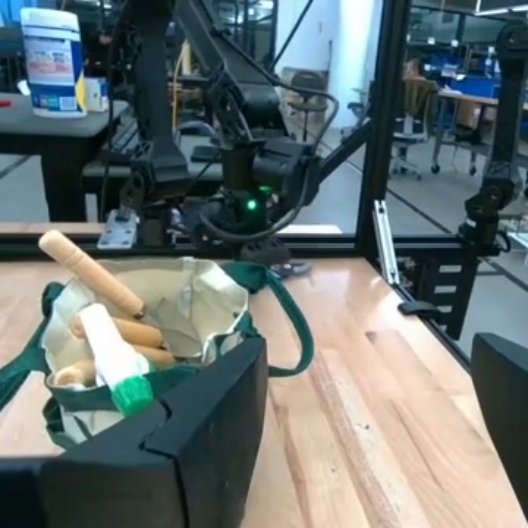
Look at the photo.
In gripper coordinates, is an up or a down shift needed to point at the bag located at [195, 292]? Down
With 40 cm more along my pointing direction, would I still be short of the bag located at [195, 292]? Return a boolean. False
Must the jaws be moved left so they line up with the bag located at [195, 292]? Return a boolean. True
